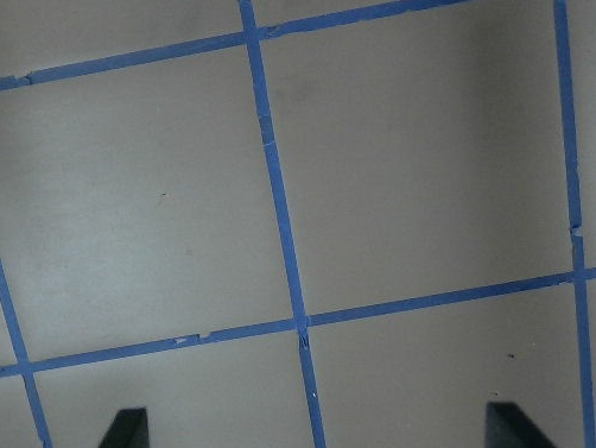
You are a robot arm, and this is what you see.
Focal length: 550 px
Query: Tell me the distance from the viewpoint to the spot at column 51, row 109. (Unit: cm)
Result: 43.3
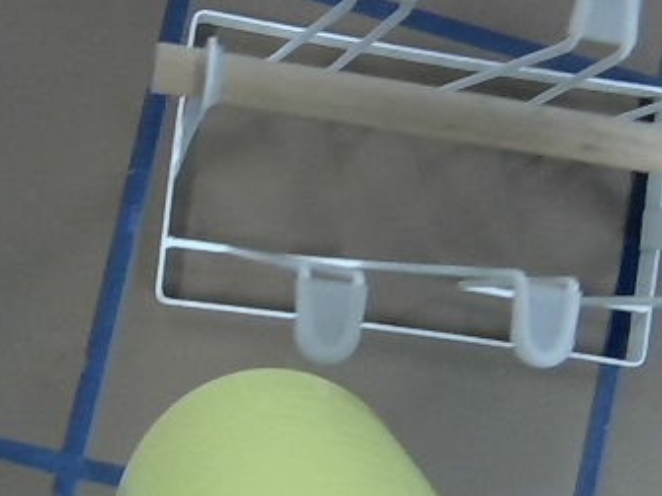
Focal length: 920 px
Query: Tell me the distance from the viewpoint to the spot at column 58, row 467. (Unit: cm)
Result: 39.5
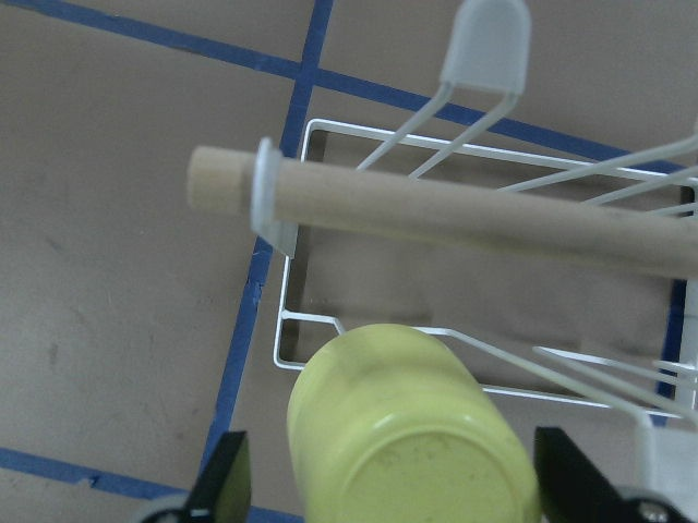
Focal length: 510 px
Query: Tell me the distance from the viewpoint to the spot at column 424, row 299. (Unit: cm)
Result: 27.5
